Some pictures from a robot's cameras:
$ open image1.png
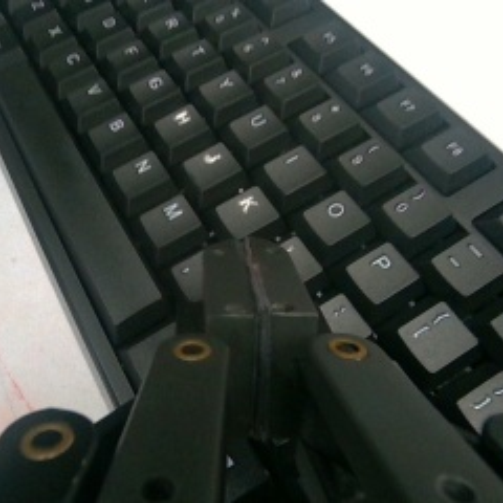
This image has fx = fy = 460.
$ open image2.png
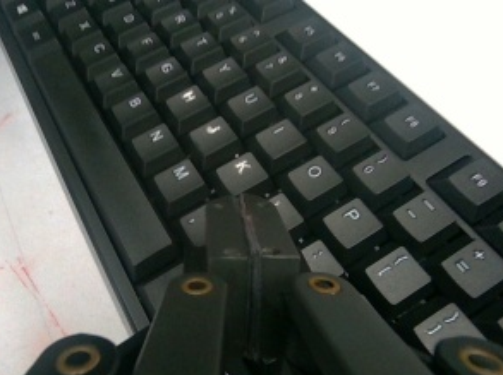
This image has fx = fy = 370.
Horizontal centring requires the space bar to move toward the right.
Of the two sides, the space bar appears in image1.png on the left.
